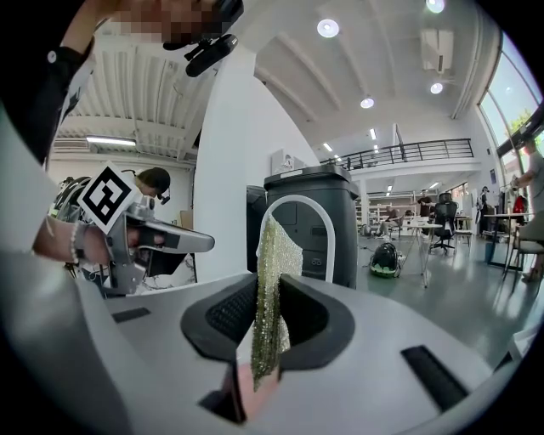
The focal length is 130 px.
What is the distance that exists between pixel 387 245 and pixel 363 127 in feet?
15.254

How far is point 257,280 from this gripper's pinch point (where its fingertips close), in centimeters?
1.1

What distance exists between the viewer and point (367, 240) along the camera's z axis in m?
3.415

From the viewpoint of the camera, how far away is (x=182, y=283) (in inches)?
26.09

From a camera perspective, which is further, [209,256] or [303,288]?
[209,256]

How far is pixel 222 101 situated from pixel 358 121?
541.4 cm

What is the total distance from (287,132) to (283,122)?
227mm

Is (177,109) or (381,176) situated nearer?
(177,109)

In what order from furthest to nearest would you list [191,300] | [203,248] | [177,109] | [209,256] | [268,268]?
[177,109]
[209,256]
[203,248]
[268,268]
[191,300]

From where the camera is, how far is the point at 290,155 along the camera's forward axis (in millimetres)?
2151

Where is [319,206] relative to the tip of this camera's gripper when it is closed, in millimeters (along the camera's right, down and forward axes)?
(107, -68, 160)

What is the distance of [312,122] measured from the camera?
15.281ft

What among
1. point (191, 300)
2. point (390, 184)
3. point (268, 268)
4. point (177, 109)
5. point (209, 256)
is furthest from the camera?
point (390, 184)

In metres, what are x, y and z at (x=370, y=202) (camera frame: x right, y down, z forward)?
(3.983, -0.415, 4.479)

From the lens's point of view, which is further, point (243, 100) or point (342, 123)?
point (342, 123)

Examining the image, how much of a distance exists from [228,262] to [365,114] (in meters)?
6.001

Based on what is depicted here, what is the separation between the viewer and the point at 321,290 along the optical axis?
0.071m

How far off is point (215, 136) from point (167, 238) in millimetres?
637

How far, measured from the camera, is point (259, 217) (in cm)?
108.2

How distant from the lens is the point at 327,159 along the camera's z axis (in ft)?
17.292

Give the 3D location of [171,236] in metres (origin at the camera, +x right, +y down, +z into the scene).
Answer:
(-0.126, 0.030, 0.133)

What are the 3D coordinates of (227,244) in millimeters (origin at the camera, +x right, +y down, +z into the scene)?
(-222, 154, 597)

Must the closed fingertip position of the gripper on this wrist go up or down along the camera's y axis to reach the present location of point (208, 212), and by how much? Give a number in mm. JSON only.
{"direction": "up", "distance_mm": 53}

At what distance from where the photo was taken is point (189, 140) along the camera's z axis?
7.229ft

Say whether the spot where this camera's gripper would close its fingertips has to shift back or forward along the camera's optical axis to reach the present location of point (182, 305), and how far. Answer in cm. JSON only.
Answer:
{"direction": "back", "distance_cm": 5.6}

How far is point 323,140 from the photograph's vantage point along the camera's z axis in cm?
470.7

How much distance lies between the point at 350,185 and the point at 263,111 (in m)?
2.315
